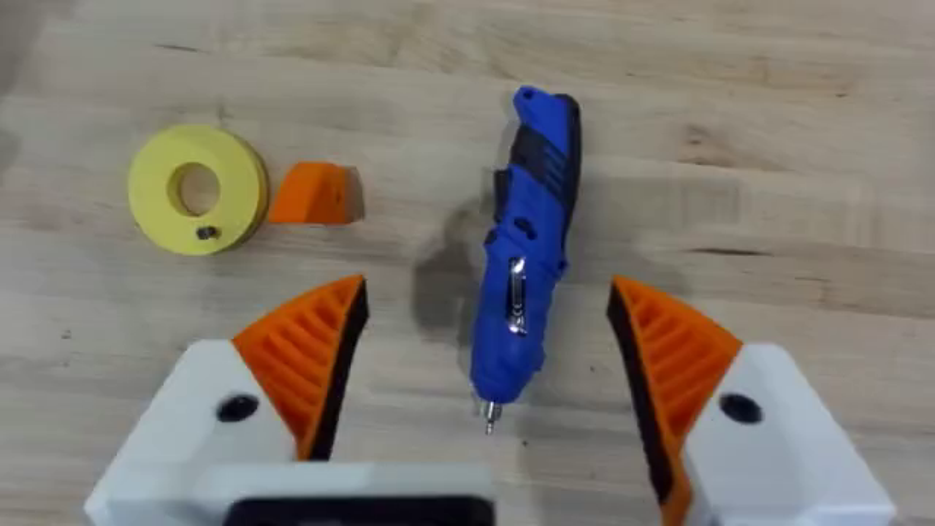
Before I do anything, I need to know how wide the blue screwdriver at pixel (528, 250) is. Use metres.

0.054 m

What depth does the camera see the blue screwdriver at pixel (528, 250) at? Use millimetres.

333 mm

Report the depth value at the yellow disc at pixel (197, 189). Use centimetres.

37.3 cm

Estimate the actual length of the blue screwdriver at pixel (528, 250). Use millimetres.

201 mm

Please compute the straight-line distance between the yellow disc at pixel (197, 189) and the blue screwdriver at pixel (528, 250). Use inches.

9.2 in

